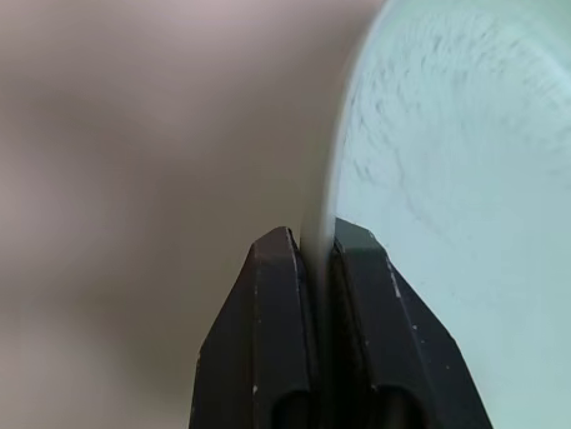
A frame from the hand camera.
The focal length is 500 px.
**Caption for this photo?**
Dark gripper jaws holding the rim of a pale green, round-edged object.

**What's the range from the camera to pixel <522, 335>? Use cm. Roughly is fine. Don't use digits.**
fifteen centimetres

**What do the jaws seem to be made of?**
Dark plastic or painted metal

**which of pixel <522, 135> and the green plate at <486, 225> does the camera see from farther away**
pixel <522, 135>

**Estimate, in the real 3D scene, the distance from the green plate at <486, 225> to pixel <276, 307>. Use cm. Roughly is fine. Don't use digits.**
ten centimetres

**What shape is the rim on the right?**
It is a smooth curve, like part of a circle or oval.

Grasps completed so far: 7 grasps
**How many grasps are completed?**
7 grasps

